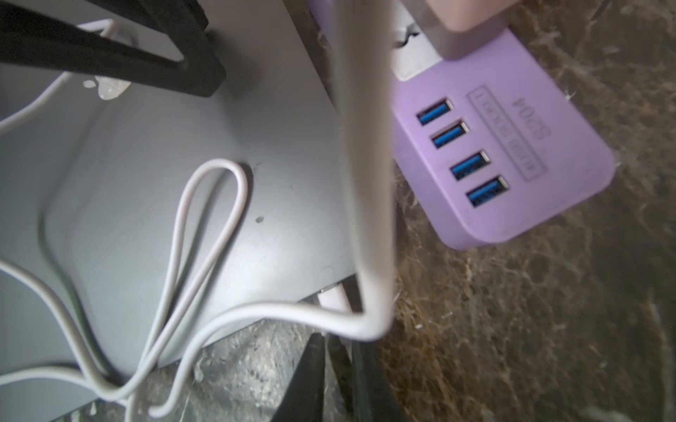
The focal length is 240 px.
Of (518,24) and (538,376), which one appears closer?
(538,376)

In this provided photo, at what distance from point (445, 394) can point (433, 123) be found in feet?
0.32

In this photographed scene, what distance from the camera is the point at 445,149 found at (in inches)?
3.18

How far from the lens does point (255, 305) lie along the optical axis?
98 mm

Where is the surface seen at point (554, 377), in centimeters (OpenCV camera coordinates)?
(8.2, 5.9, 8.9)

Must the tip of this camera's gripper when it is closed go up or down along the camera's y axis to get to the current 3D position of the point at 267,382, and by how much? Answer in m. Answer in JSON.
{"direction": "down", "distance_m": 0.022}

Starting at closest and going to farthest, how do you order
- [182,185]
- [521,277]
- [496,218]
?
1. [496,218]
2. [521,277]
3. [182,185]

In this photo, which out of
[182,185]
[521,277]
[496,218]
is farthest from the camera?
[182,185]

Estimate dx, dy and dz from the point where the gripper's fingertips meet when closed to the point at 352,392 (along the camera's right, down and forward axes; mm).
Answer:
(6, 22, 4)

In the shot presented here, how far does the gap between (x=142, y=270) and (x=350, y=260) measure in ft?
0.33

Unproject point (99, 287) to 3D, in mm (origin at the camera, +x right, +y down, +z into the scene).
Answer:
(-116, 36, 115)

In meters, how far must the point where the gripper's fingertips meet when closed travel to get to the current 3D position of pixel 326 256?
0.03

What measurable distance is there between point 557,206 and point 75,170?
222mm

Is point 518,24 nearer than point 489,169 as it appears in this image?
No

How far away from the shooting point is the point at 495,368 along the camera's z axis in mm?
92

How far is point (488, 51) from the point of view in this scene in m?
0.08

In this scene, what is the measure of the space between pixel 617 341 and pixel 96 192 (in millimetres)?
242

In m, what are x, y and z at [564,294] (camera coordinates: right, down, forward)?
(0.089, 0.031, 0.093)

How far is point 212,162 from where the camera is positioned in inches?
4.39

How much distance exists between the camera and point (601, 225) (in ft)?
0.31

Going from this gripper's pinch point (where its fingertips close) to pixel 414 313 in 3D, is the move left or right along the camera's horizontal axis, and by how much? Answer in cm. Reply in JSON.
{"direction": "right", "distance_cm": 3.3}

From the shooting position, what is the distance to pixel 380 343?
3.98 inches

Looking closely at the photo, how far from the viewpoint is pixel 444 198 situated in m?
0.08

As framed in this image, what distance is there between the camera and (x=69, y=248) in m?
0.12

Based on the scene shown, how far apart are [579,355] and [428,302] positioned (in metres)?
0.06

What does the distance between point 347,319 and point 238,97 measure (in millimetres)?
112
